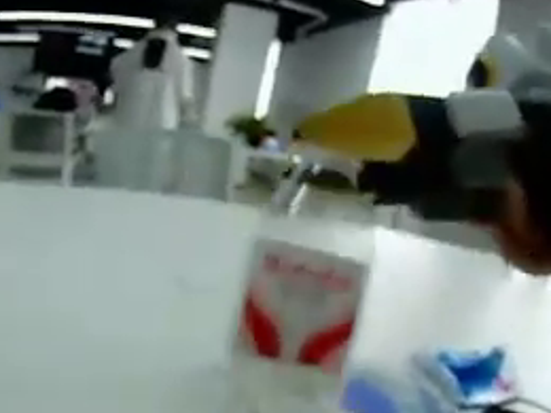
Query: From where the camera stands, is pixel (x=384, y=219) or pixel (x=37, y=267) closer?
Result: pixel (x=37, y=267)
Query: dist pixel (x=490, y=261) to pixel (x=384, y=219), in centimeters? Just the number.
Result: 198.7
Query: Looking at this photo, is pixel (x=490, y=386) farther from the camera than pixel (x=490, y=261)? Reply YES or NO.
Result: NO
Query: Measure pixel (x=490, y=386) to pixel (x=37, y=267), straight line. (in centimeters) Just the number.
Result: 60.6
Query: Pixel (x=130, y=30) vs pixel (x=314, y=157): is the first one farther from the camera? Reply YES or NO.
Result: YES
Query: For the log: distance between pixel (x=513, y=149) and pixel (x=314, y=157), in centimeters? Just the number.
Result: 9.6
